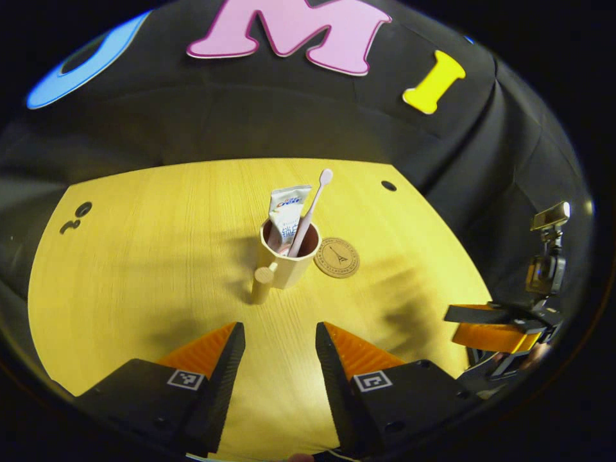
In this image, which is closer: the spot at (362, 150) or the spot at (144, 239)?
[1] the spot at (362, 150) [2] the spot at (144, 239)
2

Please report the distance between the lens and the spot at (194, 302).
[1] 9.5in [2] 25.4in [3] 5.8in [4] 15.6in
1

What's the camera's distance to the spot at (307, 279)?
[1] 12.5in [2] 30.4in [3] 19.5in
1

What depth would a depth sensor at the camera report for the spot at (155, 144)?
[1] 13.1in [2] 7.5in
1

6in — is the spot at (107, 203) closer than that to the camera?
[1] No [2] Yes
1

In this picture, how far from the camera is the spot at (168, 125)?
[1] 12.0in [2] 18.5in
1

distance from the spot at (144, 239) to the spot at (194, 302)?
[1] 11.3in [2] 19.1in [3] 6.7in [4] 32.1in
3

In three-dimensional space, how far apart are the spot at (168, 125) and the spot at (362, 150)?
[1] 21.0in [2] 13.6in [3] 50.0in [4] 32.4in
1

